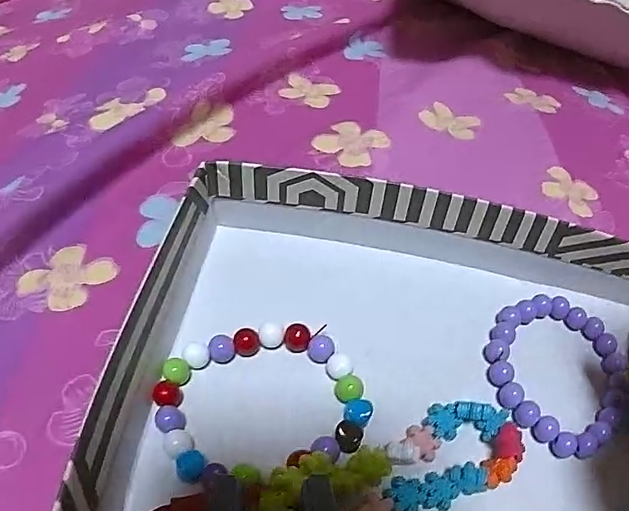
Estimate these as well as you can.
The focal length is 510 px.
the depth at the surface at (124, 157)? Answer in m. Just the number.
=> 0.244
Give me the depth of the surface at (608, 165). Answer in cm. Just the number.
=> 30.0
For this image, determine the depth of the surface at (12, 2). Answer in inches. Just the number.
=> 18.2
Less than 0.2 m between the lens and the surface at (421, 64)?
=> no
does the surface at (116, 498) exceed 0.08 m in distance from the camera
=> yes
